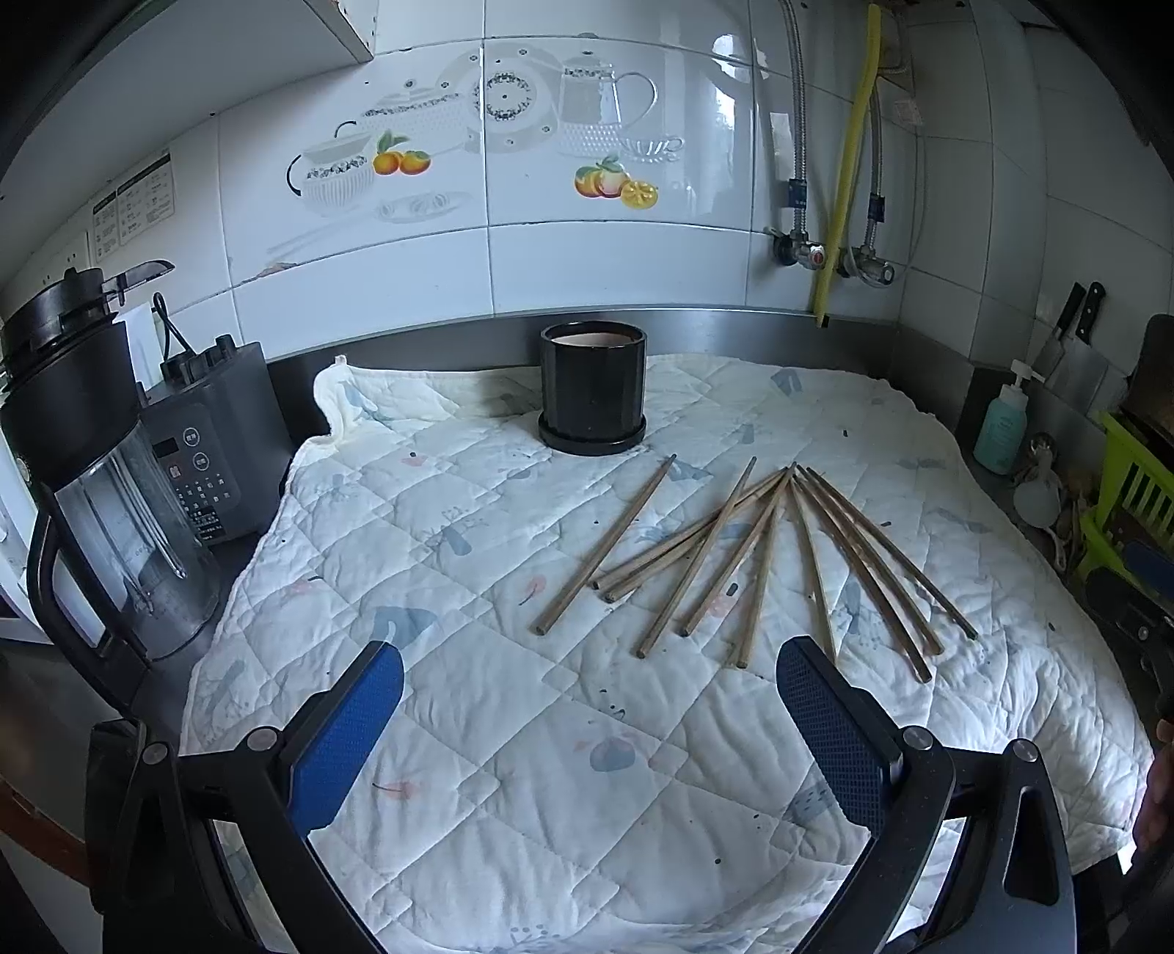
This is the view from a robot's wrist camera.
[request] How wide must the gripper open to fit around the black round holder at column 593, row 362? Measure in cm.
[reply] Best guess: 9.6 cm.
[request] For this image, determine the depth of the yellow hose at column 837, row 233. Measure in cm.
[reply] Roughly 46.4 cm.
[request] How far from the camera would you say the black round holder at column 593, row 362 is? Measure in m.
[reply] Estimated at 0.387 m.
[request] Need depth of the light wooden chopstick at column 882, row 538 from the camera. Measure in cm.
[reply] Depth: 32.2 cm.
